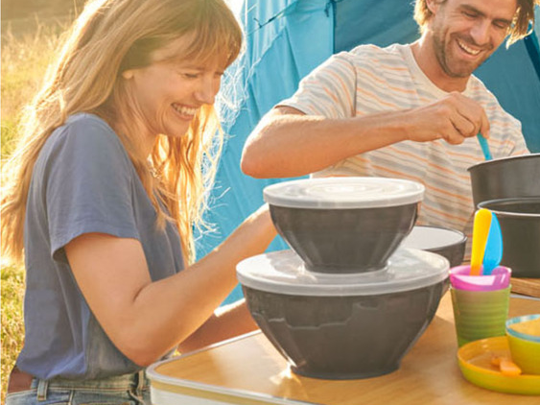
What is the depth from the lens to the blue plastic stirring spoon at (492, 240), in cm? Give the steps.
Edges: (495, 214), (485, 275)
Real size across the line of sight ~ 7.7 cm
Size in pixels = sqrt((495 - 485)**2 + (275 - 214)**2) = 62 px
Focal length ~ 950 px
Depth = focal length * real size / size in pixels = 950 * 7.7 / 62 = 118.0 cm
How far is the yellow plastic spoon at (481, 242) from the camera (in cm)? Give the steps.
Edges: (484, 209), (474, 275)
Real size across the line of sight ~ 8.3 cm
Size in pixels = sqrt((484 - 474)**2 + (275 - 209)**2) = 67 px
Depth = focal length * real size / size in pixels = 950 * 8.3 / 67 = 117.7 cm
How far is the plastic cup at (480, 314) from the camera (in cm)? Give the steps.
Edges: (453, 315), (508, 315)
Real size across the line of sight ~ 6.9 cm
Size in pixels = 508 - 453 = 55 px
Depth = focal length * real size / size in pixels = 950 * 6.9 / 55 = 119.2 cm
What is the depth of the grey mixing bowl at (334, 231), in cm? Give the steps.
Edges: (263, 199), (423, 199)
Real size across the line of sight ~ 17.7 cm
Size in pixels = 423 - 263 = 160 px
Depth = focal length * real size / size in pixels = 950 * 17.7 / 160 = 105.1 cm
